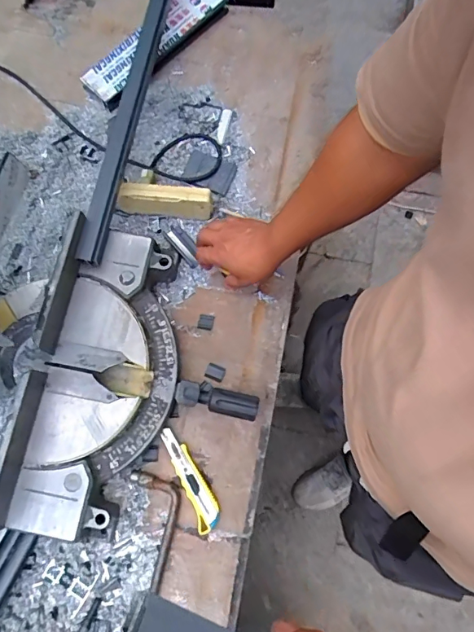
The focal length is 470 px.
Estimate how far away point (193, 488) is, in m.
0.73
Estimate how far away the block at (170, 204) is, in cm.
84.4
